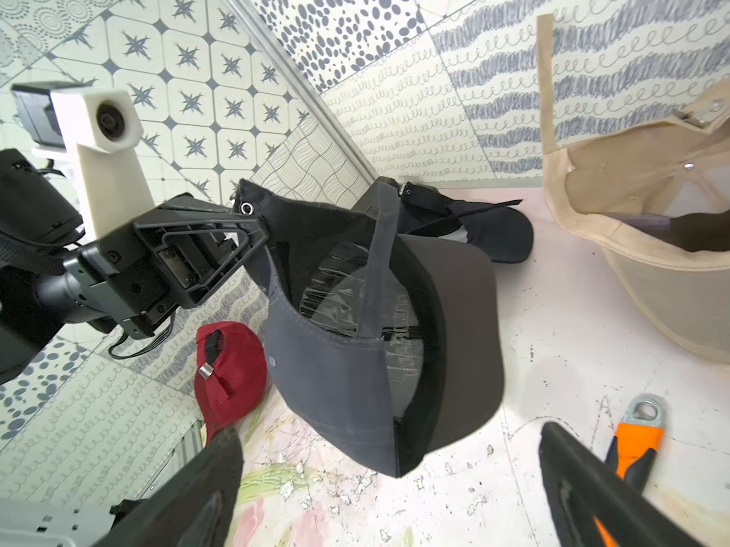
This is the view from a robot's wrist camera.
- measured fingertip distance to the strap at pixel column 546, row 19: 41.4 centimetres.
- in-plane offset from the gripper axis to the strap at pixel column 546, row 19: Right by 16.9 centimetres, then up by 16.3 centimetres.
